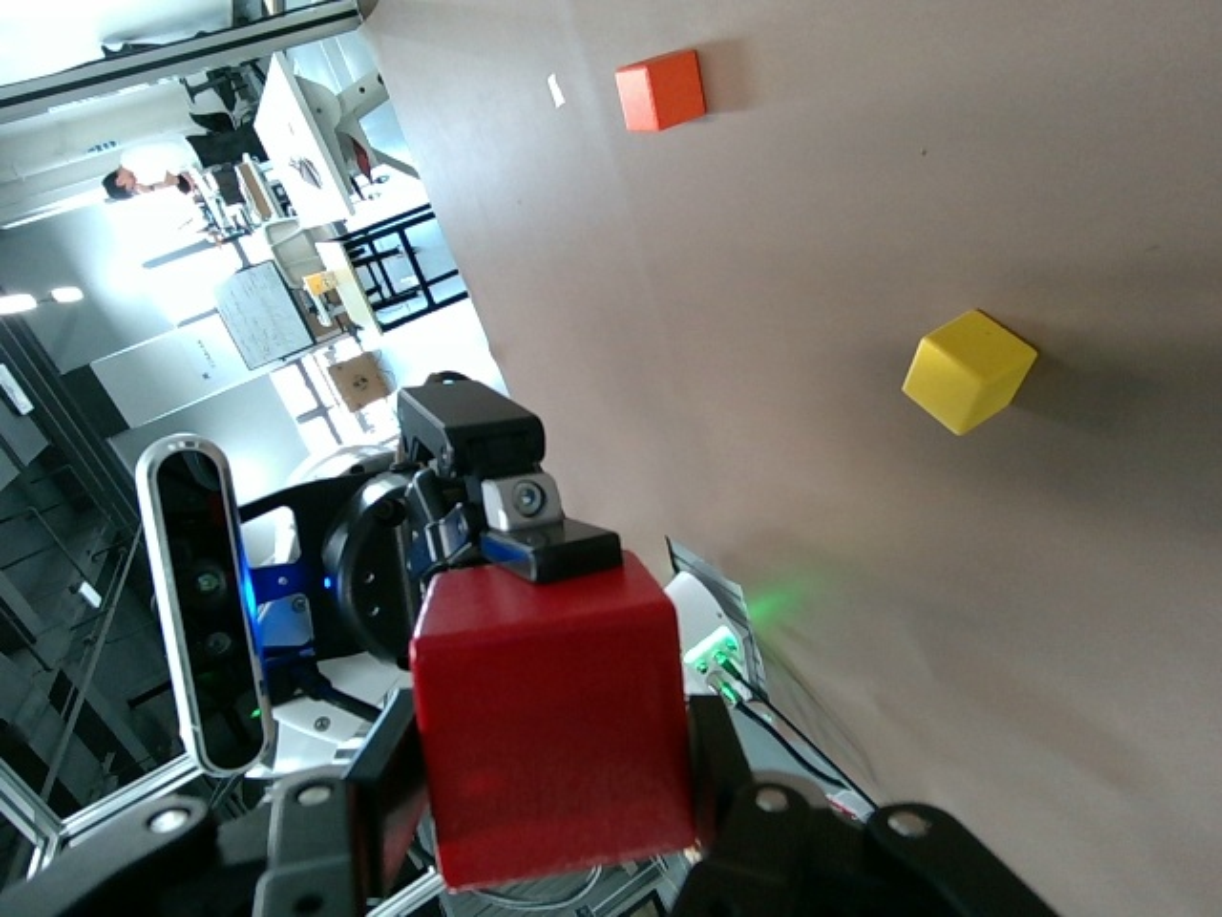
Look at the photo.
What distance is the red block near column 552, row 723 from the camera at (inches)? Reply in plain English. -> The red block near column 552, row 723 is at a depth of 5.2in.
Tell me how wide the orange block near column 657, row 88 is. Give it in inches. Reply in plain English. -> To grasp the orange block near column 657, row 88, the gripper must open about 2.7in.
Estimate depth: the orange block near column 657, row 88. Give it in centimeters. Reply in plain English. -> The depth of the orange block near column 657, row 88 is 59.1cm.
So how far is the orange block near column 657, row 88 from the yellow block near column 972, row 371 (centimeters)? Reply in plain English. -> As the crow flies, the orange block near column 657, row 88 to the yellow block near column 972, row 371 is 34.1cm.
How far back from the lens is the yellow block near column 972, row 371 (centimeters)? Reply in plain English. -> The z-distance from the camera to the yellow block near column 972, row 371 is 43.8cm.
